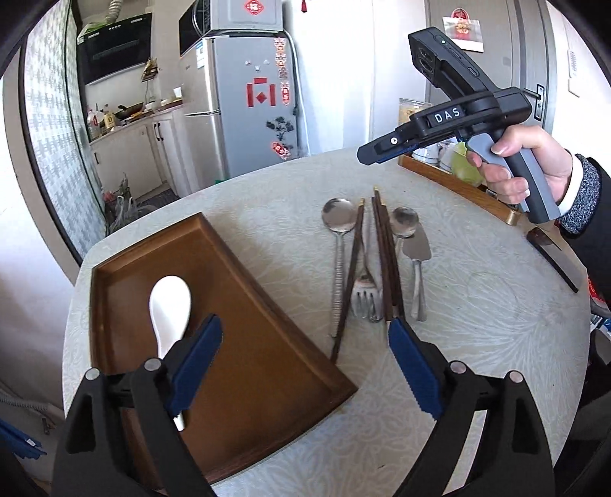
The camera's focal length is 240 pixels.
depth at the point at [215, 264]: 0.243 m.
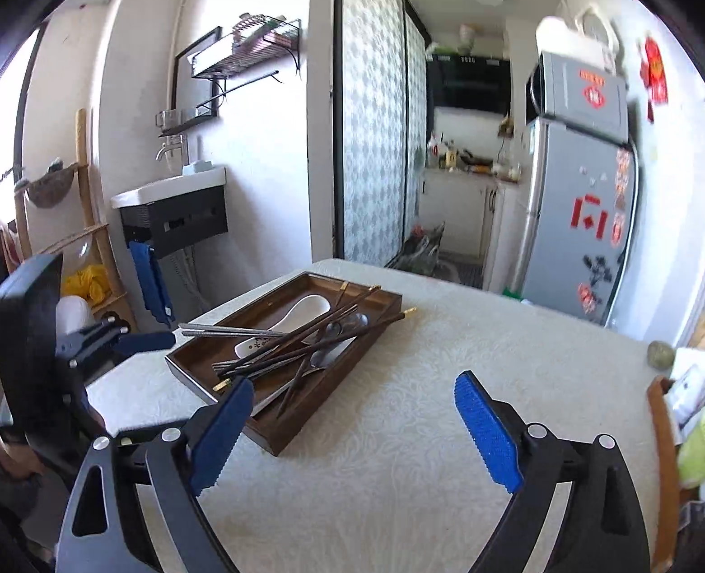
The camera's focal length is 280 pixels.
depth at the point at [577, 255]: 0.689 m.
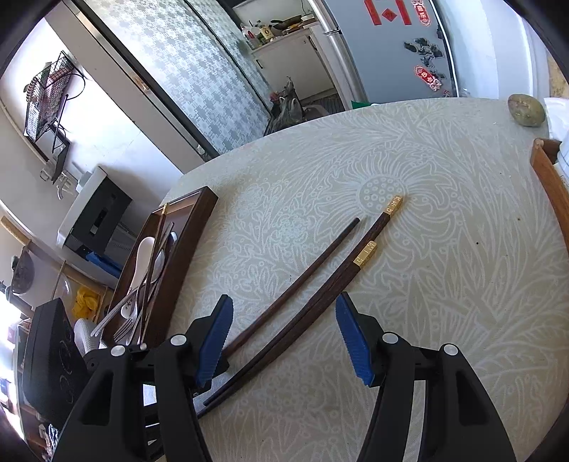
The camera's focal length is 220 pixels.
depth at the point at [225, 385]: 0.148 m.
